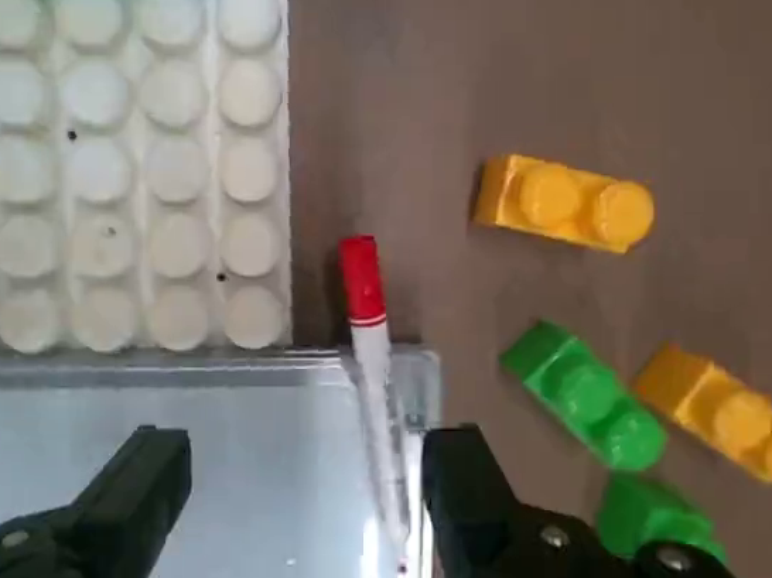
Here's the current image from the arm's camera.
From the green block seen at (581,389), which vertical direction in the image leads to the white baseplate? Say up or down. Up
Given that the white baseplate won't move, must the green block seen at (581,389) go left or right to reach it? Left
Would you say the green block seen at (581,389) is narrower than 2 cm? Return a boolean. False
